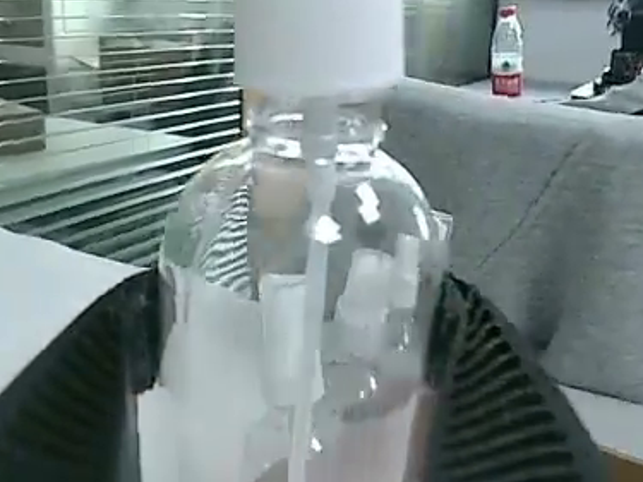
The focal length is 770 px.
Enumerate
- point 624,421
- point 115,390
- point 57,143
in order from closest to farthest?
point 115,390
point 624,421
point 57,143

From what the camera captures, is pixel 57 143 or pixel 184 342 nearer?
pixel 184 342

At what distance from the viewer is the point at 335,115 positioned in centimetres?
11.0

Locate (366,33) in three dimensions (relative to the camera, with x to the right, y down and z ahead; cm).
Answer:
(0.6, -2.9, 10.6)

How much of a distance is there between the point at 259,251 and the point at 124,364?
0.081 ft

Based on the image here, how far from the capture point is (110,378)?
10.4 centimetres

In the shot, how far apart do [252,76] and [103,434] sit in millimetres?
52

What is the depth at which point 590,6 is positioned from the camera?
2.15 meters

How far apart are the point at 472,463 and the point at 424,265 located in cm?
3.5

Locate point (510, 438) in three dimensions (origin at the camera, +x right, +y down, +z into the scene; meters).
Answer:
(0.022, 0.023, 0.095)

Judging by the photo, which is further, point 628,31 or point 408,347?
point 628,31

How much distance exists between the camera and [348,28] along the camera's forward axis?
10.5cm

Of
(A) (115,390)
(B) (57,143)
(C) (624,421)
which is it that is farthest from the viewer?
(B) (57,143)

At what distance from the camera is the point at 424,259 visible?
0.391 feet

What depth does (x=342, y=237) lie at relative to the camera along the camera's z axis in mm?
113

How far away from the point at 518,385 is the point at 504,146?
0.36 m

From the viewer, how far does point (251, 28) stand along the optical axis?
10.8cm

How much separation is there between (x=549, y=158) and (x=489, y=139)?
0.04 meters

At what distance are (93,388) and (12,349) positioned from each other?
1.599 feet

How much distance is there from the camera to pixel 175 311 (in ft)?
0.40

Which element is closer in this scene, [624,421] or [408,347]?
[408,347]

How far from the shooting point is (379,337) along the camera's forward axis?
0.12m

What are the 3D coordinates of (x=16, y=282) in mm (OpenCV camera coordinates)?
(-263, 35, 666)
